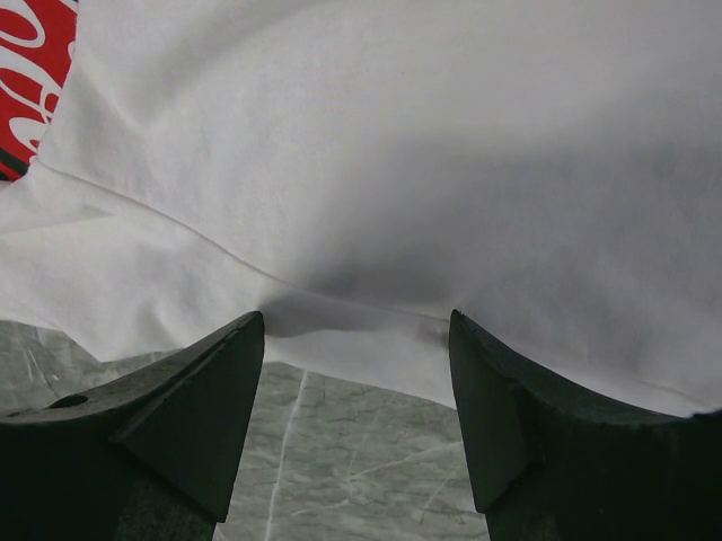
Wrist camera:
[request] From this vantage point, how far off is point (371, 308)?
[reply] 16 cm
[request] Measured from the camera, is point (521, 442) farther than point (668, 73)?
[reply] no
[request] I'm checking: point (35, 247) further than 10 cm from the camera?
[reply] yes
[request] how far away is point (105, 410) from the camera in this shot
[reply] 7 cm
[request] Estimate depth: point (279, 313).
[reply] 17 cm
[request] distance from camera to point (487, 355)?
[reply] 10 cm
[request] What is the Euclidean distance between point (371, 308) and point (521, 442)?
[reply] 9 cm
